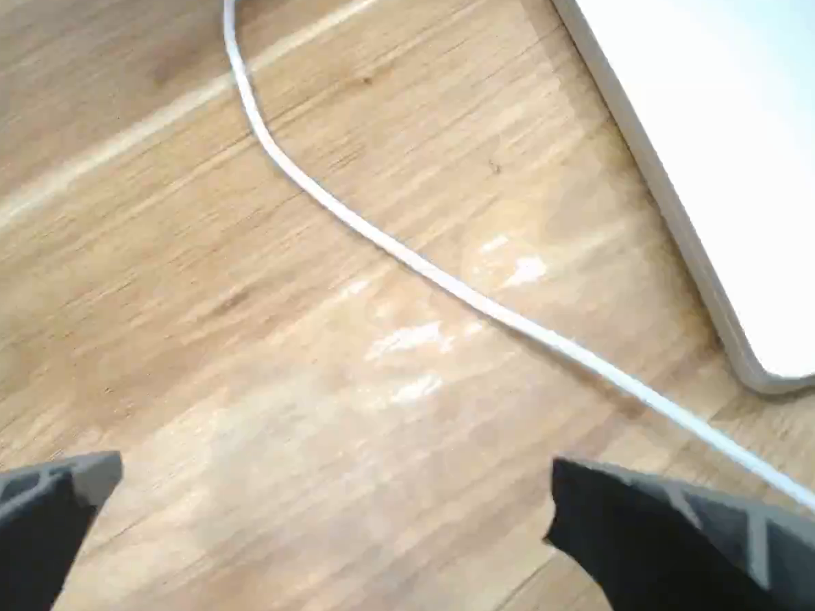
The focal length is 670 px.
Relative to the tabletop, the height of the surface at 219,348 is 0.00 meters.
